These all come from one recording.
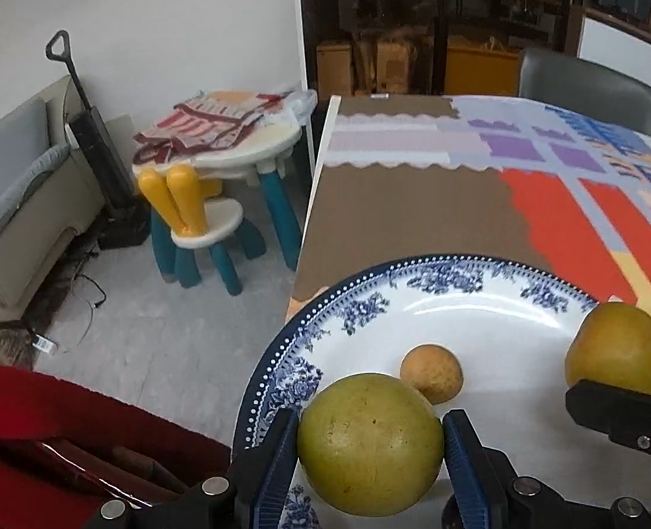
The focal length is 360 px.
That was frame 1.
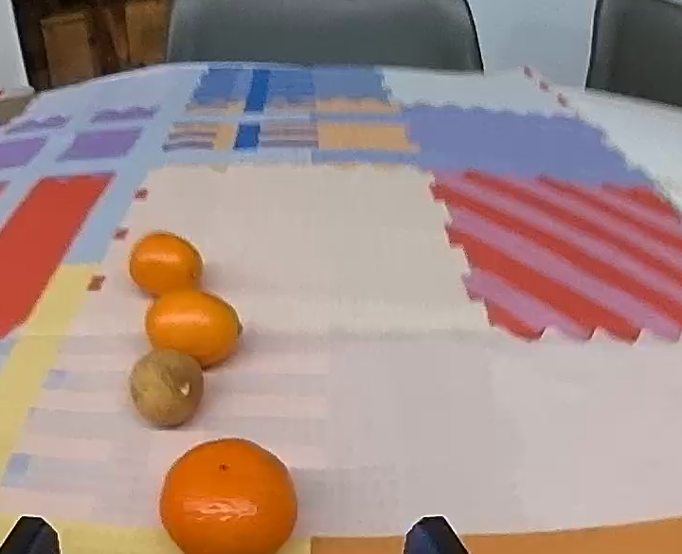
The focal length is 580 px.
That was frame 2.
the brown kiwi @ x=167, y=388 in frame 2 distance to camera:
195 millimeters
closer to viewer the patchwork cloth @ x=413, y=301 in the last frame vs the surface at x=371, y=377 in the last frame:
the surface at x=371, y=377 in the last frame
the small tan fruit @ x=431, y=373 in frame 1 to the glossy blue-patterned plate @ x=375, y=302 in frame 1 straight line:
57 millimeters
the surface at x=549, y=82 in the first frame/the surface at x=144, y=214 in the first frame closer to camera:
the surface at x=549, y=82 in the first frame
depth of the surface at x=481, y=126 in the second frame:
490 millimeters
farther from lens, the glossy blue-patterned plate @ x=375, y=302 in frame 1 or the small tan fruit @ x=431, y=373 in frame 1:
the glossy blue-patterned plate
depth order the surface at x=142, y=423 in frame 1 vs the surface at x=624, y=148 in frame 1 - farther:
the surface at x=624, y=148 in frame 1
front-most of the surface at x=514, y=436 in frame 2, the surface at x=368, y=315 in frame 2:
the surface at x=514, y=436 in frame 2
